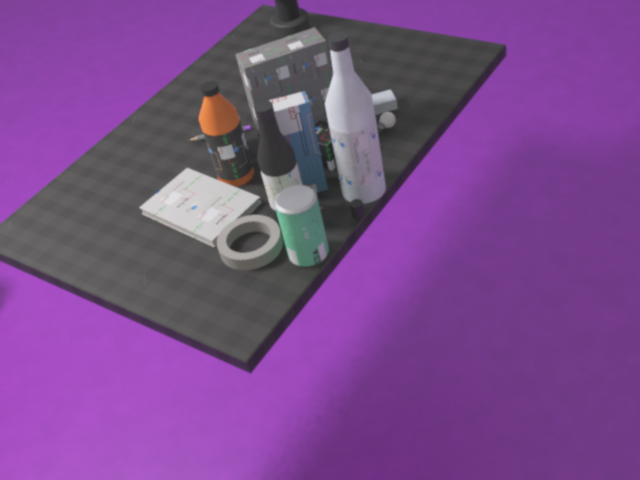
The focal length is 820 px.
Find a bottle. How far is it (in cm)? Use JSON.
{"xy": [353, 127], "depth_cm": 130.4}
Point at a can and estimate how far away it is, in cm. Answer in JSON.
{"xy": [302, 225], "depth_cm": 125.8}
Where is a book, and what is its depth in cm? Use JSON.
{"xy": [199, 205], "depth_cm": 146.0}
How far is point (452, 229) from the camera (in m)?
2.492
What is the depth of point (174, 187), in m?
1.511
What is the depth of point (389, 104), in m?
1.586
